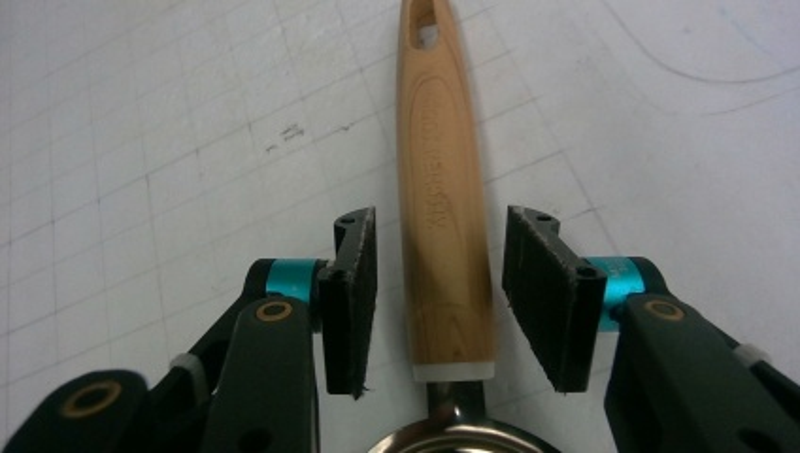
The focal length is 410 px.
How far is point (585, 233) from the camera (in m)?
0.112
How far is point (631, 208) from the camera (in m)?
0.110
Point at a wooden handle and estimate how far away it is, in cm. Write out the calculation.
Location: (446, 259)
Edge pixels: (401, 193), (482, 186)
Size in pixels = √((482 − 401)² + (193 − 186)²) = 81 px
Actual size ≈ 1.8 cm
Distance from the camera = focal length × actual size ÷ size in pixels = 410 × 1.8 ÷ 81 = 9.1 cm
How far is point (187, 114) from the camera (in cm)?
16.4
